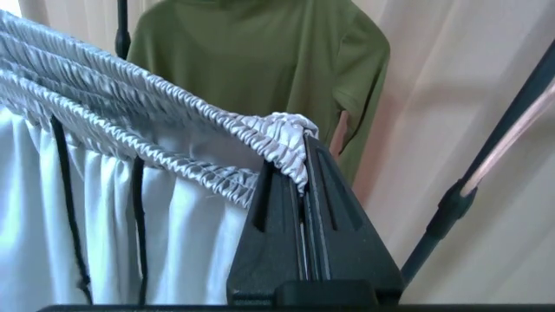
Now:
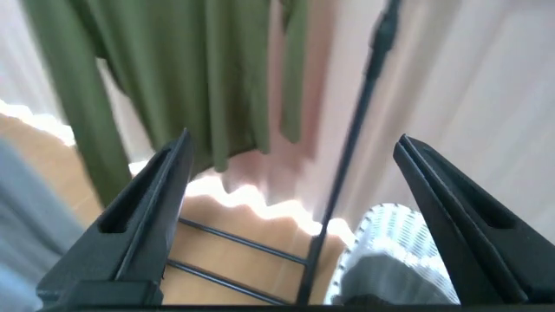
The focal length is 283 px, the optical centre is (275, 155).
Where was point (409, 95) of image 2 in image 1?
[464, 234]
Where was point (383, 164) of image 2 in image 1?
[422, 294]
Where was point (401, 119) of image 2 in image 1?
[451, 254]
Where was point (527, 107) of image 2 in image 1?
out of view
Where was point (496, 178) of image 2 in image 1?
out of view
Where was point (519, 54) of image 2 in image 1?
out of view
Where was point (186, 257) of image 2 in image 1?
out of view
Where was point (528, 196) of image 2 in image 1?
out of view
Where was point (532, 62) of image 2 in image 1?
out of view
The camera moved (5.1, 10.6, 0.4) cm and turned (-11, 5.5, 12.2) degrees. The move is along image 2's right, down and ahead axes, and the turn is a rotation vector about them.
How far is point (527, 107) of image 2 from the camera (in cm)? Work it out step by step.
Same point in image 1: out of view, so can't triangulate
Estimated depth: about 60.1 cm
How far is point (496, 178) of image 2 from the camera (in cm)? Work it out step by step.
Same point in image 1: out of view, so can't triangulate
Estimated depth: about 74.3 cm
